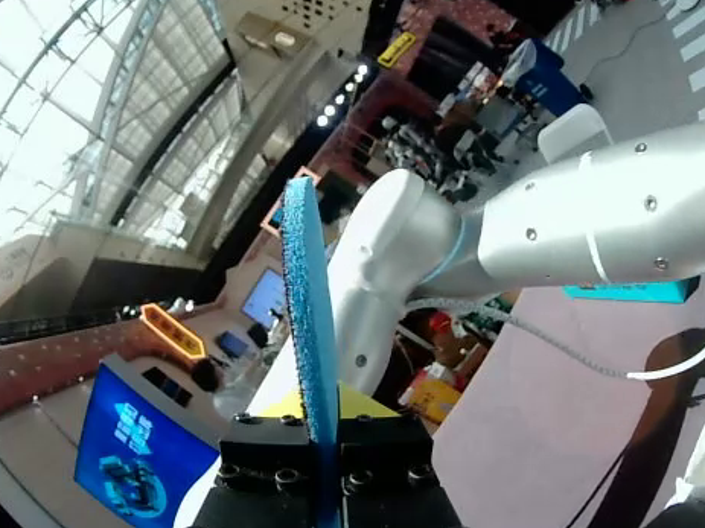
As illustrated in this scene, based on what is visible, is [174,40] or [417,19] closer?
[174,40]

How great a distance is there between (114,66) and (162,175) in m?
2.292

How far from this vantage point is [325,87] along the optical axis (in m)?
5.996

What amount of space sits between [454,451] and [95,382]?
51.13 inches

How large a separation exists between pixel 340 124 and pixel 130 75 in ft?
14.168

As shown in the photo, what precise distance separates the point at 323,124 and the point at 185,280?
4686 millimetres

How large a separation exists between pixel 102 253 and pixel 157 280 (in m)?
1.615

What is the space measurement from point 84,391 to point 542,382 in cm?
361.4

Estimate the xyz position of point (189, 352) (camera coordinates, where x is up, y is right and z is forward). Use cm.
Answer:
(-138.2, -251.2, 439.7)

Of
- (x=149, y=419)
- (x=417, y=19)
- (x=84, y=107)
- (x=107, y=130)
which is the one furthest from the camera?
(x=417, y=19)

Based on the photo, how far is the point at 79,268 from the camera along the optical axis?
12.101ft

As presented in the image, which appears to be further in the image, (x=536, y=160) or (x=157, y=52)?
(x=157, y=52)

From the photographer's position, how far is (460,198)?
448.4 centimetres

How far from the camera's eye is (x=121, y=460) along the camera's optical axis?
3.063 feet

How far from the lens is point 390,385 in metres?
2.355

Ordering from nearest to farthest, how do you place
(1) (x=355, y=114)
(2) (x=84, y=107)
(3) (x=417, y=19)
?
1. (2) (x=84, y=107)
2. (3) (x=417, y=19)
3. (1) (x=355, y=114)

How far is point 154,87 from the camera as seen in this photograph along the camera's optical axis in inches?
147.21

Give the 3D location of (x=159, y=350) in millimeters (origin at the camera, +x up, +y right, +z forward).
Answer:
(-1314, -2882, 4066)

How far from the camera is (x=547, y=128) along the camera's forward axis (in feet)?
4.096

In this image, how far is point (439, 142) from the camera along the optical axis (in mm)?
3850

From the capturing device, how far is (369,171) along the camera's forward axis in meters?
6.528

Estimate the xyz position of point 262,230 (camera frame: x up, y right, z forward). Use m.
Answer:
(0.782, -2.075, 7.221)

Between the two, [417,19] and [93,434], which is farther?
[417,19]
